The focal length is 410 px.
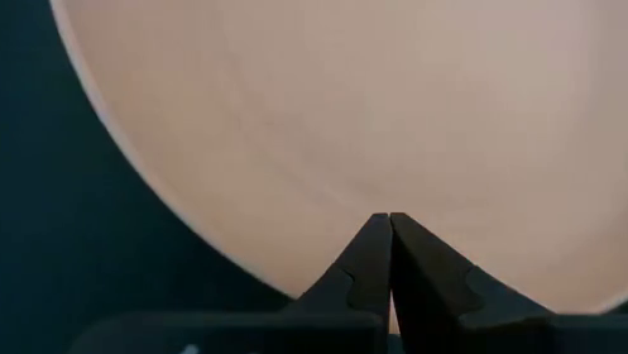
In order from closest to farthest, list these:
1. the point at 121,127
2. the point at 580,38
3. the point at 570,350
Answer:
the point at 570,350 < the point at 121,127 < the point at 580,38

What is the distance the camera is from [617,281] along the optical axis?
139 millimetres

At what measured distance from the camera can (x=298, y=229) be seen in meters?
0.132

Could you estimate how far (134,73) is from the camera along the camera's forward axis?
0.416 feet

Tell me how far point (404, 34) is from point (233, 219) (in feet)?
0.303

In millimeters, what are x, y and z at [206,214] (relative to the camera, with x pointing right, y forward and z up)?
(-32, 125, -11)

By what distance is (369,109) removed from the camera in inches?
5.73

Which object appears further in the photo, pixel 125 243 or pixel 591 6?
pixel 591 6

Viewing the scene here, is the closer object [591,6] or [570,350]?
[570,350]

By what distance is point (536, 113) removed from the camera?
15.8 centimetres

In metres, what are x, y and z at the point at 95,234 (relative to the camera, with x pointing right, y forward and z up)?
(-0.065, 0.127, -0.017)

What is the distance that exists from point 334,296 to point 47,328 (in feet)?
0.329

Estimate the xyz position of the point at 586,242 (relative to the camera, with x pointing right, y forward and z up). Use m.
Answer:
(0.104, 0.149, -0.025)

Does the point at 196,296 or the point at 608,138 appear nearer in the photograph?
the point at 196,296

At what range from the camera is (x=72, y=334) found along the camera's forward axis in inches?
4.83

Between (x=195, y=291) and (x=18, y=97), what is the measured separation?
7.9cm

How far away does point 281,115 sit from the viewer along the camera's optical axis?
13.9 centimetres

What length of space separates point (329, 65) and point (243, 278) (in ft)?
0.256

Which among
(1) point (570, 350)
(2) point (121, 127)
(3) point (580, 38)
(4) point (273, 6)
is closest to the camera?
(1) point (570, 350)

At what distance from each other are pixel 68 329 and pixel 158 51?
86 millimetres

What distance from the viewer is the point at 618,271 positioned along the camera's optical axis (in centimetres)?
14.1

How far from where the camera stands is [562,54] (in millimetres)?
163

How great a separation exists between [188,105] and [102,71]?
0.025 m
